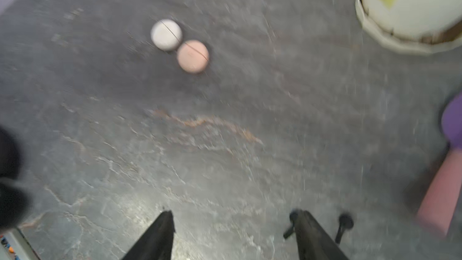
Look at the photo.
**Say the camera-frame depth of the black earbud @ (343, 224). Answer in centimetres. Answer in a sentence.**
The range from the camera to the black earbud @ (343, 224) is 24.9 centimetres.

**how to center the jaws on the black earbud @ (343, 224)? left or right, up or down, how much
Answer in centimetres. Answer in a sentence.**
In its own frame, the gripper should go toward the black earbud @ (343, 224) by 13.1 centimetres to the right and 14.5 centimetres down.

